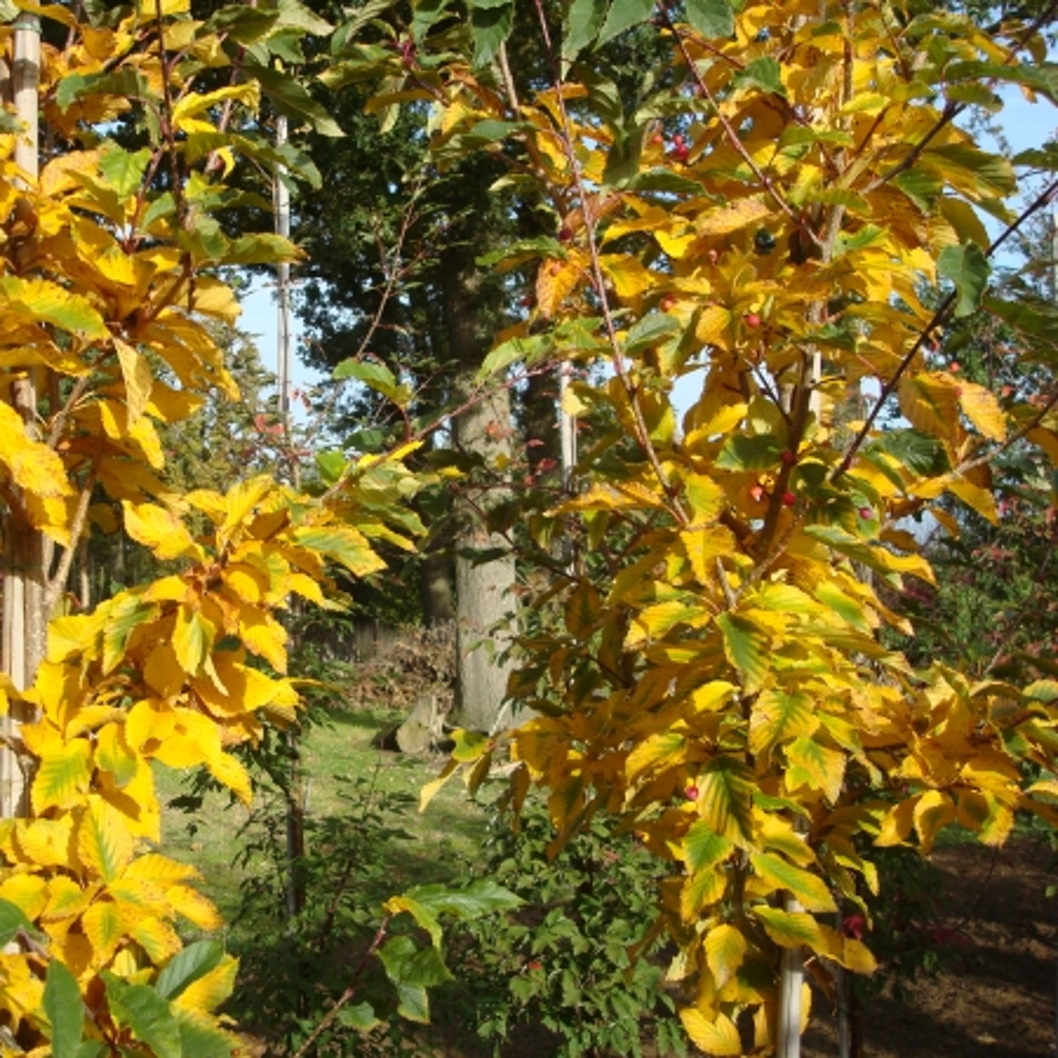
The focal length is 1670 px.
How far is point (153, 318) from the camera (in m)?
1.287
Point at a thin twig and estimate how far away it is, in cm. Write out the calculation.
Position in the image: (927, 332)
Edges: (828, 476), (1054, 182)
Size in the image = √((1054 - 828)² + (476 - 182)²) = 371 px
Real size ≈ 29.1 cm
Distance from the camera = focal length × real size / size in the image = 1670 × 29.1 / 371 = 131.0 cm
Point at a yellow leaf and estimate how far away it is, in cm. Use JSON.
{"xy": [19, 450], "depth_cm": 119.8}
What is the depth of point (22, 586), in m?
1.338
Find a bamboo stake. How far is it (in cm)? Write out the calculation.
Position in the image: (15, 530)
Edges: (15, 812), (29, 15)
Size in the image = √((29 - 15)² + (812 - 15)²) = 797 px
Real size ≈ 63.5 cm
Distance from the camera = focal length × real size / size in the image = 1670 × 63.5 / 797 = 133.1 cm
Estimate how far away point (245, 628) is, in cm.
119.3
